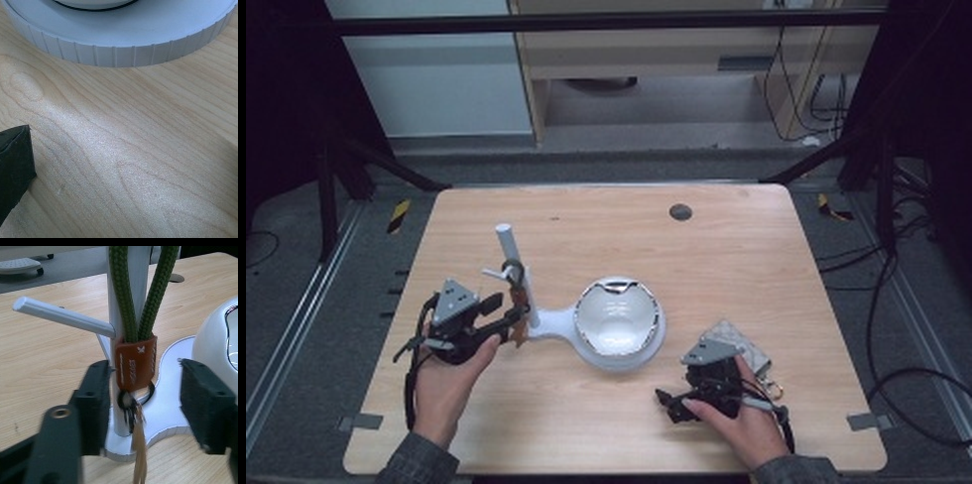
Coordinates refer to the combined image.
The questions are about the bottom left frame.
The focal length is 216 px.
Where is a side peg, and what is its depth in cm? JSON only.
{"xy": [63, 315], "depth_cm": 9.7}
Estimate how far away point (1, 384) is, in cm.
26.2
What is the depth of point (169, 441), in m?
0.222
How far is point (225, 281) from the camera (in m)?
0.491
